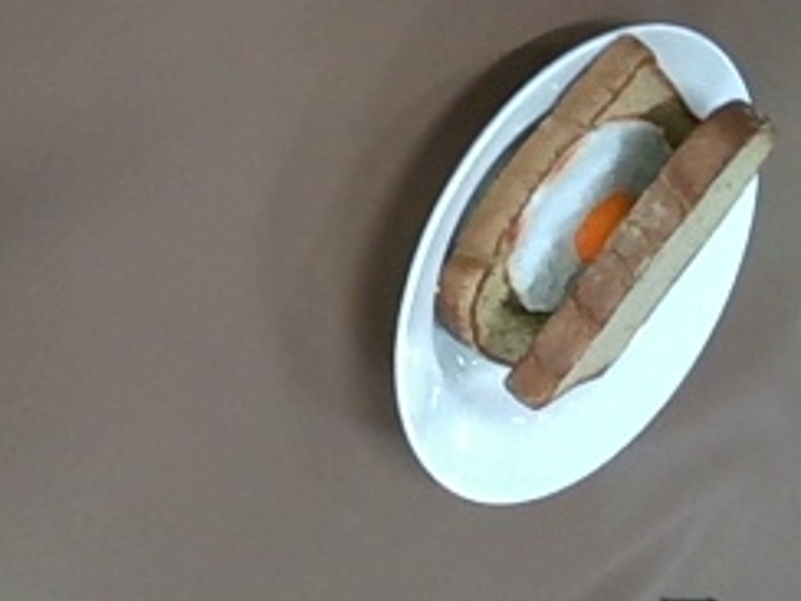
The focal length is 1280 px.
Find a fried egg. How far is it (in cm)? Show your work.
Pixel: (576, 211)
Opposite edges: (516, 290), (639, 124)
Apparent size = √((639 - 516)² + (290 - 124)²) = 207 px
Real size ≈ 8.4 cm
Depth = focal length · real size / apparent size = 1280 · 8.4 / 207 = 51.9 cm
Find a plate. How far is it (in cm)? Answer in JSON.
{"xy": [497, 451], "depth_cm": 57.2}
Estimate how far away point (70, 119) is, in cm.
39.9
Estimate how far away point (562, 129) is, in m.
0.505
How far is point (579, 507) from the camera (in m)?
0.672
